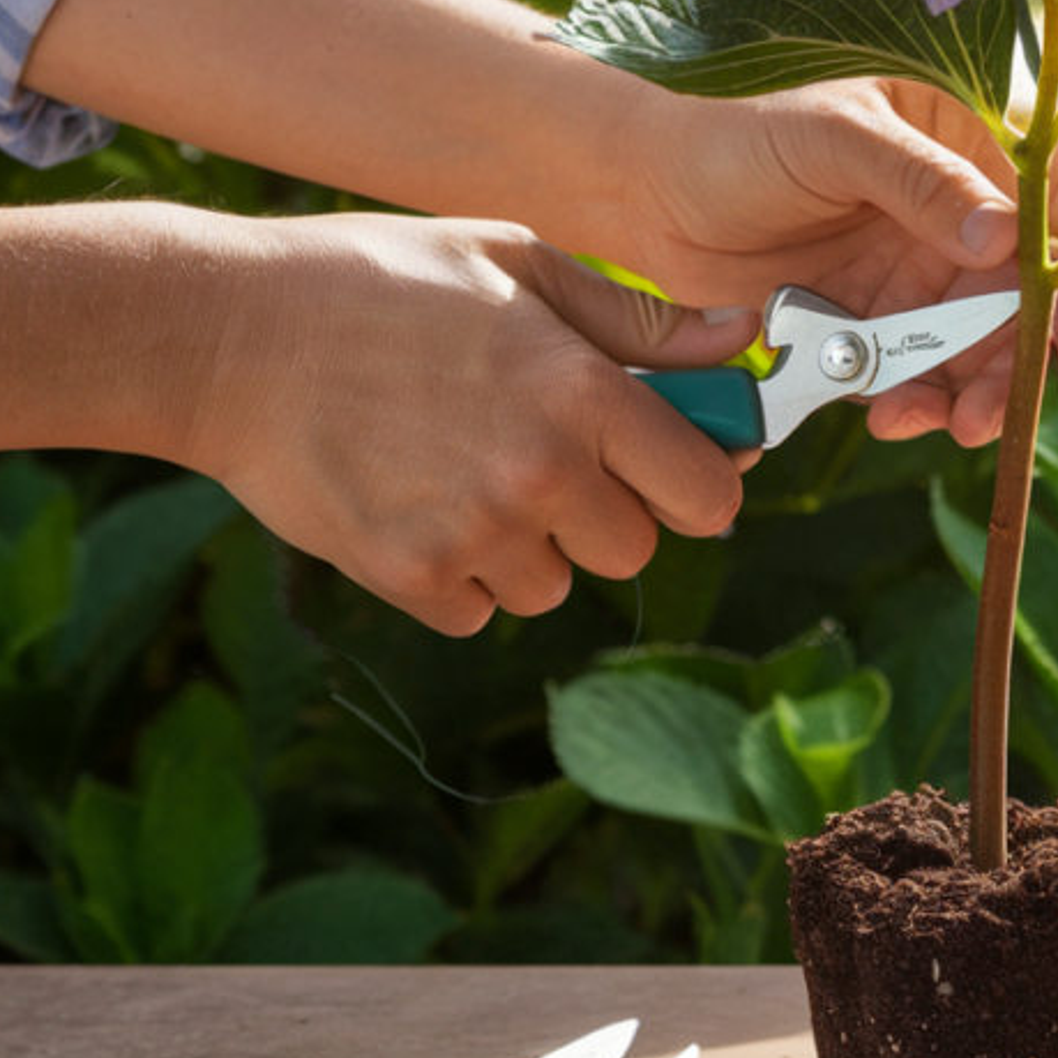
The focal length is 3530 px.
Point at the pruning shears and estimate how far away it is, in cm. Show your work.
Location: (821, 365)
Edge pixels: (674, 406), (1015, 300)
Span in the image = sqrt((1015 - 674)^2 + (406 - 300)^2) = 357 px
Physical span: about 8.4 cm
Distance = focal length * physical span / span in the image = 3530 * 8.4 / 357 = 83.1 cm
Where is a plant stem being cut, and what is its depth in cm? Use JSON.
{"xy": [1013, 452], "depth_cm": 79.2}
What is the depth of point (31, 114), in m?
1.074
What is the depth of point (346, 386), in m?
0.855
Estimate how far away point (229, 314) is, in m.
0.854
